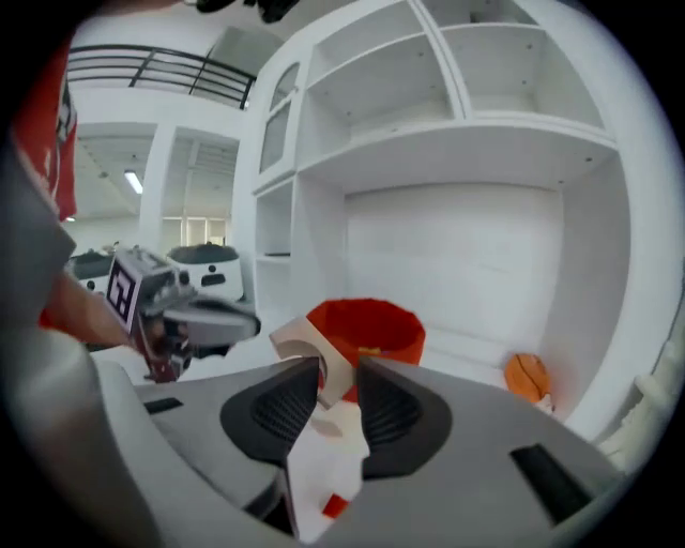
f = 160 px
- For this image, determine the depth of the surface at [290, 173]. In m, please. Number only.
= 0.386
- For this image, determine the depth of the surface at [420, 243]. In m, please. Number only.
= 0.422
- For this image, determine the depth of the surface at [461, 142]. In m, please. Number only.
= 0.189
- For this image, determine the depth of the surface at [390, 168]. In m, please. Number only.
= 0.330
- For this image, determine the depth of the surface at [434, 243]. In m, please. Number only.
= 0.398
- For this image, determine the depth of the surface at [444, 267]. In m, please. Number only.
= 0.389
- I need the actual distance from the surface at [390, 168] to the surface at [420, 243], not the on-screen one. In m, please. Number only.
= 0.212
